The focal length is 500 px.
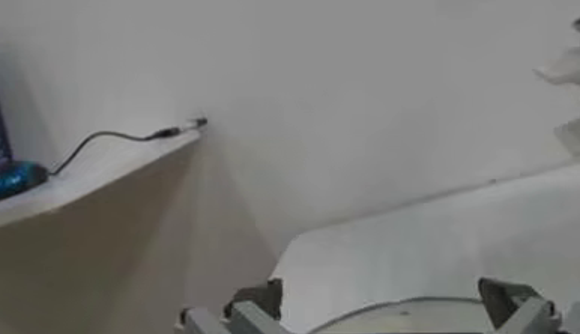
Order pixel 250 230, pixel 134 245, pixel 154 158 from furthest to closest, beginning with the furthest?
pixel 134 245 → pixel 250 230 → pixel 154 158

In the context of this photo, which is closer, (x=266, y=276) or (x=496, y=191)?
(x=496, y=191)

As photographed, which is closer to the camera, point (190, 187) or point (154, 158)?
point (154, 158)

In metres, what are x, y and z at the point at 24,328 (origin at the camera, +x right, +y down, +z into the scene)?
(-0.505, 0.311, 1.016)

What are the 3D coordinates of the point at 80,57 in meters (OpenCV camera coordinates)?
(-0.333, -0.175, 0.843)

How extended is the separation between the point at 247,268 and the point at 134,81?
1.169 feet

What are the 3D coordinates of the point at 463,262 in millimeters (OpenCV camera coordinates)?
(191, 105, 522)

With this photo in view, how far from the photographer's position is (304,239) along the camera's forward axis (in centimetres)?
76.7

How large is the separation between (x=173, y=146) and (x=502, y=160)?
1.578ft

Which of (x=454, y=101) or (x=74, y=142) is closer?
(x=454, y=101)

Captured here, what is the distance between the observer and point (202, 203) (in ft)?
2.797

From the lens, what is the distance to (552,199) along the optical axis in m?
0.595

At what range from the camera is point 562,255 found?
0.463 m

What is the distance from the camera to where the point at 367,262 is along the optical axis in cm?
60.8

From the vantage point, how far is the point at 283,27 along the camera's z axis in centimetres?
74.1

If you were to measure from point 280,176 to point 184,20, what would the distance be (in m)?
0.280

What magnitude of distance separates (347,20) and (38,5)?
0.498 m

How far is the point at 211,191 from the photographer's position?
0.843 m

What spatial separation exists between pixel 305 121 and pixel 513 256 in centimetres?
38.3

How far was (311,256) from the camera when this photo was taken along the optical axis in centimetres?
68.7

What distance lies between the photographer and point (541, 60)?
25.84 inches

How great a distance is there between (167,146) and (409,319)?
428 millimetres

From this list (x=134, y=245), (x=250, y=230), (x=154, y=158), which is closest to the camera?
(x=154, y=158)
